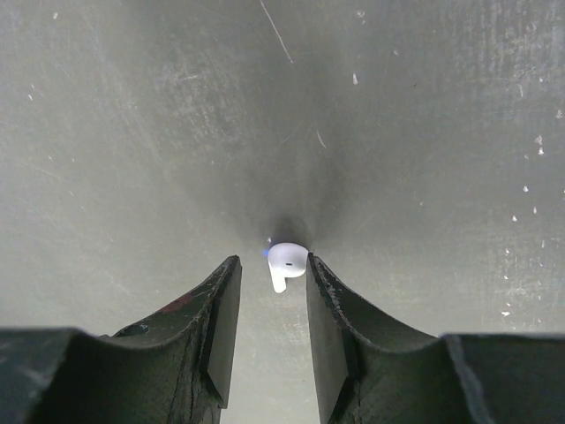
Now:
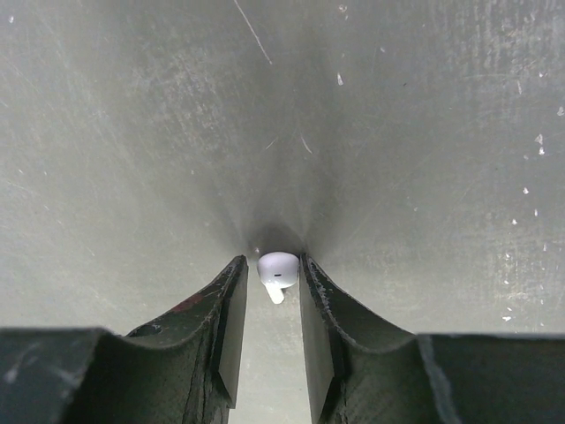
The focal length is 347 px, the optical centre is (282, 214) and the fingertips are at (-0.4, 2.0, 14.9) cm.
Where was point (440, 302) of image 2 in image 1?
[442, 296]
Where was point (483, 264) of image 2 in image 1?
[484, 259]
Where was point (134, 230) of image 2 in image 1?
[153, 217]
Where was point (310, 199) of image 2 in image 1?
[322, 191]
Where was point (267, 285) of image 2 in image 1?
[273, 276]
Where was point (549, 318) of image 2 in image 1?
[546, 314]
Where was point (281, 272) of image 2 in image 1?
[292, 261]
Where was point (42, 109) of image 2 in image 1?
[76, 99]
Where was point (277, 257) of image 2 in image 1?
[288, 247]
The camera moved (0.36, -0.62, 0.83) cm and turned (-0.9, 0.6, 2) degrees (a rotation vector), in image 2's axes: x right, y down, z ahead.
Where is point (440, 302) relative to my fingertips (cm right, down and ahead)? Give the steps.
In image 1: (442, 296)
Lens distortion: small
Corrected for the turn = (442, 296) rotated by (0.9, -0.6, -2) degrees = (440, 284)
Parallax in y = 284 - 302 = -18 px
Pixels from centre = 284 - 214 = 70 px
Depth = (focal length * move down - pixels from centre * move ahead) / parallax = (347 * (-0.62) - 70 * 0.83) / (-18) = (-215.14 - 58.1) / (-18) = -273.24 / (-18) = 15.2 cm
Right of the camera = (x - centre x) * depth / focal length = (440 - 282) * 15.2 / 347 = 6.9 cm
Down from the camera = (y - centre y) * depth / focal length = (302 - 214) * 15.2 / 347 = 3.9 cm
From the fingertips = (right, down, depth) - fingertips = (6.9, 3.9, 15.2) - (-0.4, 2.0, 14.9) = (7.3, 1.9, 0.3) cm
Would the fingertips close on that exact spot? no
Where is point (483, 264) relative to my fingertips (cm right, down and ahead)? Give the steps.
In image 1: (484, 259)
Lens distortion: small
Corrected for the turn = (484, 259) rotated by (0.9, -0.6, -2) degrees = (480, 246)
Parallax in y = 246 - 264 = -18 px
Pixels from centre = 246 - 214 = 32 px
Depth = (focal length * move down - pixels from centre * move ahead) / parallax = (347 * (-0.62) - 32 * 0.83) / (-18) = (-215.14 - 26.56) / (-18) = -241.7 / (-18) = 13.4 cm
Right of the camera = (x - centre x) * depth / focal length = (483 - 282) * 13.4 / 347 = 7.8 cm
Down from the camera = (y - centre y) * depth / focal length = (264 - 214) * 13.4 / 347 = 1.9 cm
From the fingertips = (right, down, depth) - fingertips = (7.8, 1.9, 13.4) - (-0.4, 2.0, 14.9) = (8.2, -0.1, -1.5) cm
Would the fingertips close on that exact spot? no
